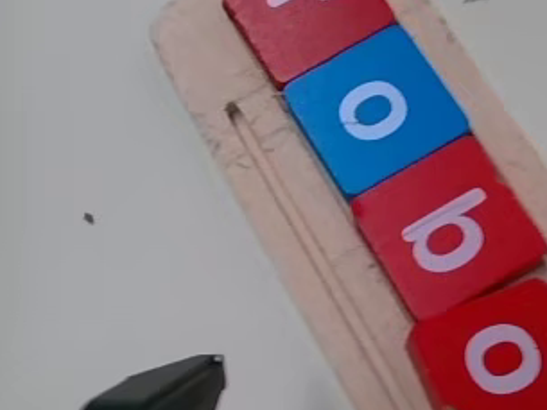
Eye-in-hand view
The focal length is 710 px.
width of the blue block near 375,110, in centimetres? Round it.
3 centimetres
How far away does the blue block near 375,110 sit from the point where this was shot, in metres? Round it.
0.15 metres
